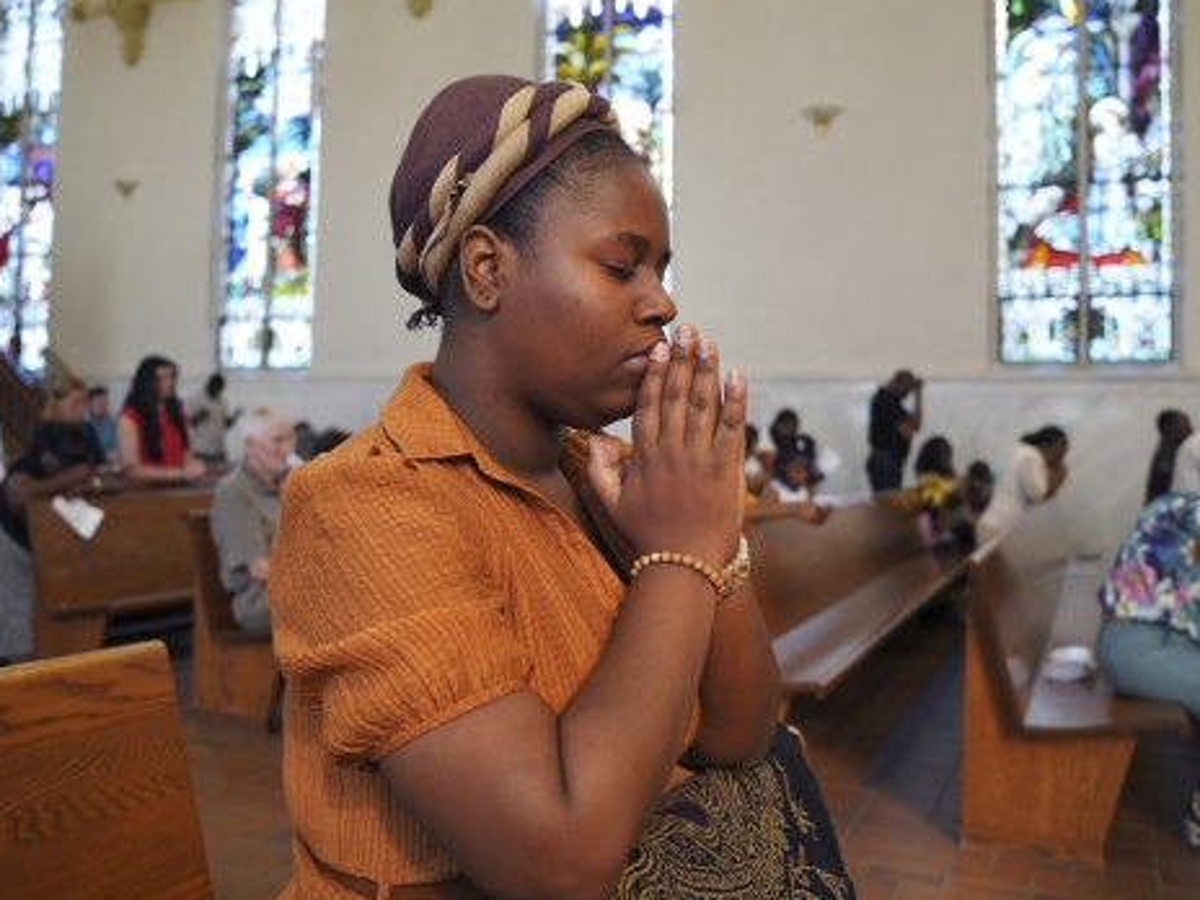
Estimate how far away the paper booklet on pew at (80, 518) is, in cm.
466.4
